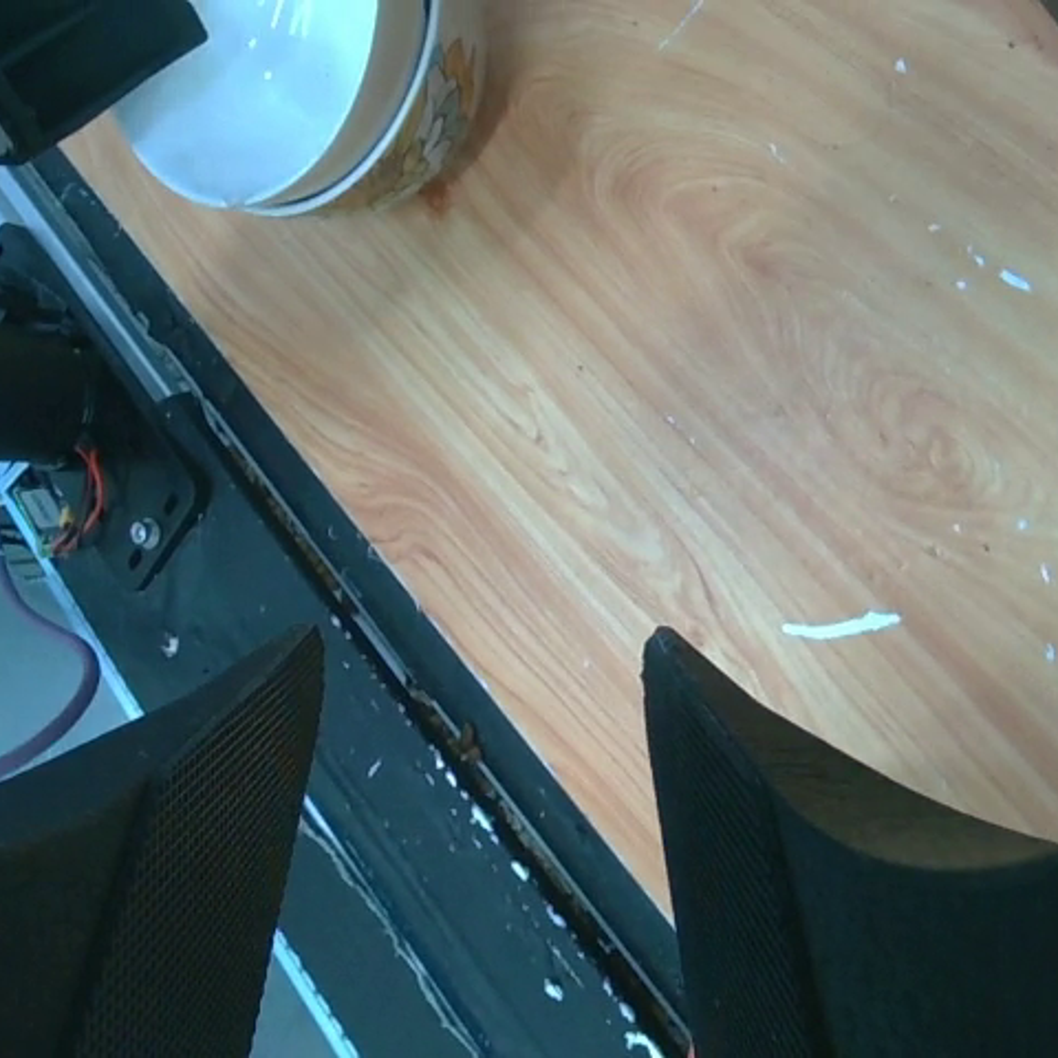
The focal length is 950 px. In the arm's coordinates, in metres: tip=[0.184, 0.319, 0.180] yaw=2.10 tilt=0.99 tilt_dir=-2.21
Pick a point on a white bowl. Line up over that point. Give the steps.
White bowl: pixel (232, 122)
Where the gripper would land: (771, 594)
Gap right in the image ≈ -0.150 m
Gap up in the image ≈ 0.148 m
Image right, in the arm's axes = (cos(yaw), sin(yaw)) = (cos(2.10), sin(2.10)) = (-0.505, 0.863)
Image up, in the arm's axes = (-sin(yaw), cos(yaw)) = (-0.863, -0.505)
Move = gap right × image right + gap up × image up = -0.150 × (-0.505, 0.863) + 0.148 × (-0.863, -0.505) = (-0.052, -0.204) m
Goal = tip + move = (0.184, 0.319) + (-0.052, -0.204) = (0.132, 0.115) m
Length of the move = √((-0.052)² + (-0.204)²) = 0.211 m
Already lined up (within 0.02 m)? 0.211 ≥ 0.02, so no
